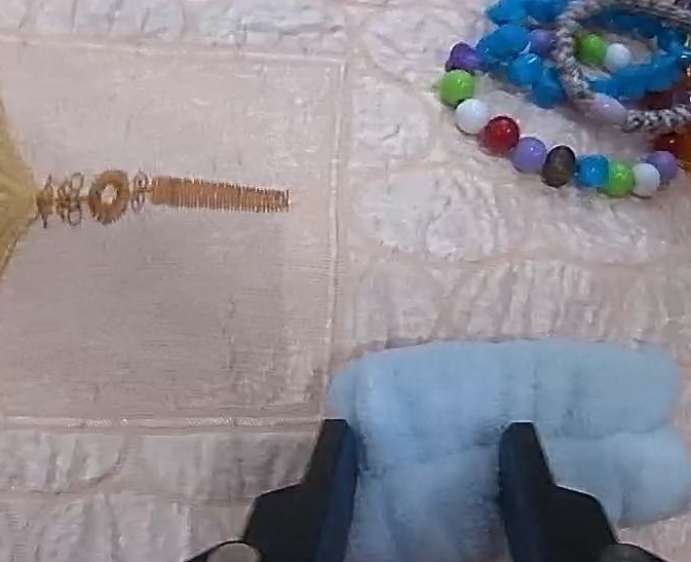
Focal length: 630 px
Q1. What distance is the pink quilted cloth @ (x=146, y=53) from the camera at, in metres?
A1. Looks like 0.154 m.

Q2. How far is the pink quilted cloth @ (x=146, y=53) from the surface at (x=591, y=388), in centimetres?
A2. Straight line: 13.7 cm.

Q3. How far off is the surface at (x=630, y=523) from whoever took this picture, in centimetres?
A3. Its depth is about 12.4 cm.

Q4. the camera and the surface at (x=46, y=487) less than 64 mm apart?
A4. No.

